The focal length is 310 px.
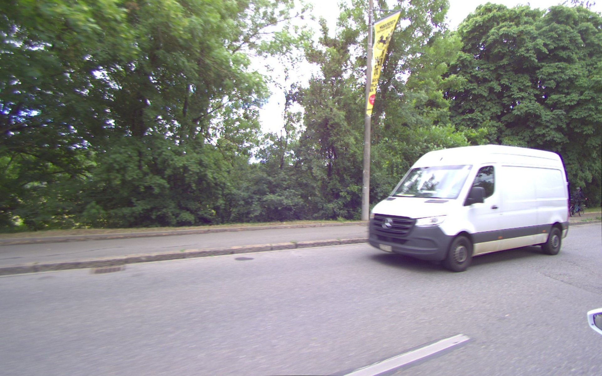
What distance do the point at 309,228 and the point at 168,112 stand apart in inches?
230

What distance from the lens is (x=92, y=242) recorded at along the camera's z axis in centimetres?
699

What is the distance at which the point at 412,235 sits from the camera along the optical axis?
22.0 ft

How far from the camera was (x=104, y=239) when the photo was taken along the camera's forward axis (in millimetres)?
7247

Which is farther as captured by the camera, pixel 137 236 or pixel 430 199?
pixel 137 236

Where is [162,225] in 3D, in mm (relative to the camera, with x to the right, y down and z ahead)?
(-4078, 990, 8953)

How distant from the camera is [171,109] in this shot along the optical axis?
10.7 m

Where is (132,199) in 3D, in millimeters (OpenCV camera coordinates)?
(-5664, 282, 10246)

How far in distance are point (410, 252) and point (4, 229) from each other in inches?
403

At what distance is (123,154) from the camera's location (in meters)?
8.78

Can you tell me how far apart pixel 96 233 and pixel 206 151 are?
3976 millimetres

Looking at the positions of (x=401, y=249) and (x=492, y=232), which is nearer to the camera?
(x=492, y=232)

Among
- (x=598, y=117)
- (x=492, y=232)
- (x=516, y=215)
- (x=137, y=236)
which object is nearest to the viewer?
(x=492, y=232)

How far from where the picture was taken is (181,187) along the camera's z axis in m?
11.2

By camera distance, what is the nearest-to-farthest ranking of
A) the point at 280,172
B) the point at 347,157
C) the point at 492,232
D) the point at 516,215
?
the point at 492,232, the point at 516,215, the point at 280,172, the point at 347,157

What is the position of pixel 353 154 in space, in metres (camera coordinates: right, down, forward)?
(2.30, -1.57, 14.14)

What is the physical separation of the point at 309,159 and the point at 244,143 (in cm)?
700

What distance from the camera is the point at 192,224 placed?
9.28m

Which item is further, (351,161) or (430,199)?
(351,161)

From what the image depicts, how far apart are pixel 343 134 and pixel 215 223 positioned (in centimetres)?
633

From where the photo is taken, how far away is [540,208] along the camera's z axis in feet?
25.1

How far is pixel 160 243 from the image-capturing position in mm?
6932

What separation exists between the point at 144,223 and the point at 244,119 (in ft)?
29.4
